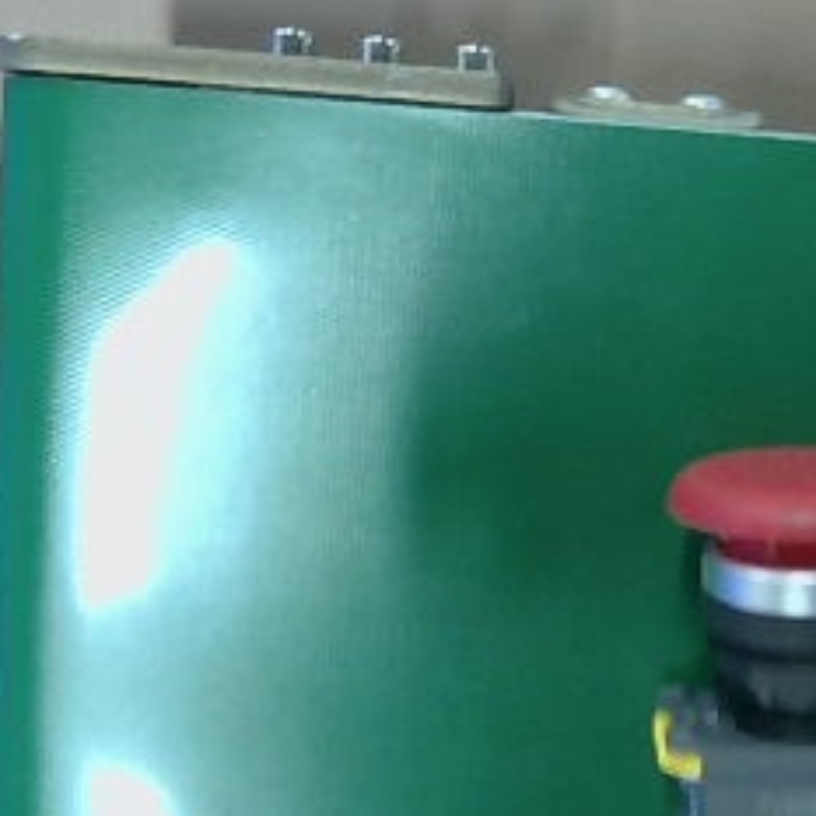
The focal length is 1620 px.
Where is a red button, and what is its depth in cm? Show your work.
Location: (814, 509)
Opposite edges: (805, 450), (805, 565)
Span in the image = 565 − 450 = 115 px
Physical span ≈ 1.8 cm
Distance = focal length × physical span ÷ span in the image = 1620 × 1.8 ÷ 115 = 25.4 cm
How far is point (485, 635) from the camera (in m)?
0.26
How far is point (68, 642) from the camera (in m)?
0.26
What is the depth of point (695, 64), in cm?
31.4
